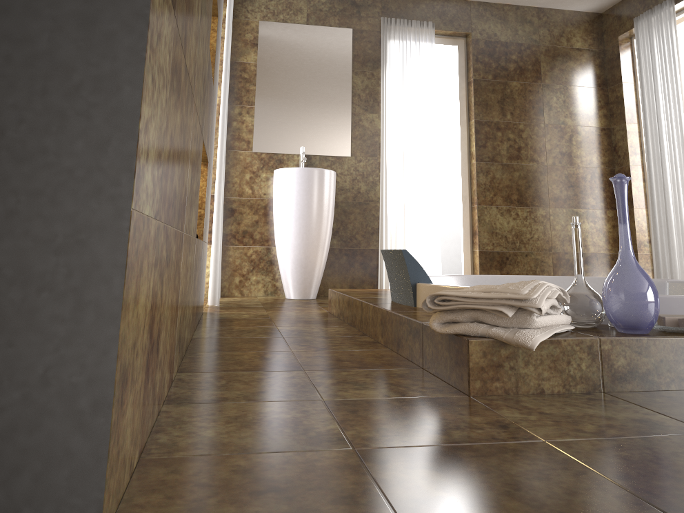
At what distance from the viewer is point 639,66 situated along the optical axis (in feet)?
15.1

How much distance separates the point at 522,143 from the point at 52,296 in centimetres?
471

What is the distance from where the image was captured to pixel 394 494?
2.87 ft

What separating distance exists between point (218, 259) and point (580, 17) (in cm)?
390

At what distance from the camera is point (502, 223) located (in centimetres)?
489

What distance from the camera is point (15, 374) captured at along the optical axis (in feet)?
2.30

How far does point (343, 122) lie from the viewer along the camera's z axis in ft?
15.2

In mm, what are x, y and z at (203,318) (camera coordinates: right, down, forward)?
(-655, 284, 2968)

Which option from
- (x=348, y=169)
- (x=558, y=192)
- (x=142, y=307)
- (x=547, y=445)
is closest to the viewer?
(x=142, y=307)

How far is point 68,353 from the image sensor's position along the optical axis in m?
0.71

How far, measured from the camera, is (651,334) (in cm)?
158

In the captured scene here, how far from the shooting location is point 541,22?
497cm

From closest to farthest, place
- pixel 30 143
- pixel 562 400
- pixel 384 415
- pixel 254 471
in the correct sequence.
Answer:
pixel 30 143 < pixel 254 471 < pixel 384 415 < pixel 562 400

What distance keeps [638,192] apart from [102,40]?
197 inches

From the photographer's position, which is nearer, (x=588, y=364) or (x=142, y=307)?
(x=142, y=307)

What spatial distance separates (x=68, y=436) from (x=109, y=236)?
8.5 inches

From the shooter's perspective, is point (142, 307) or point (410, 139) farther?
point (410, 139)

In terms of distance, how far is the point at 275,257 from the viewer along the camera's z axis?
4.56m

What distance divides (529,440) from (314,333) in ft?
4.75

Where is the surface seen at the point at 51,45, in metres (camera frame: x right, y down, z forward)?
(-0.36, -0.26, 0.70)

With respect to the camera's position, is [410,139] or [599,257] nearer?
[410,139]

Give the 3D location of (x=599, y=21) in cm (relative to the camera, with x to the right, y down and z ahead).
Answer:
(234, -210, 507)

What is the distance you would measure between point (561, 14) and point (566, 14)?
0.05m
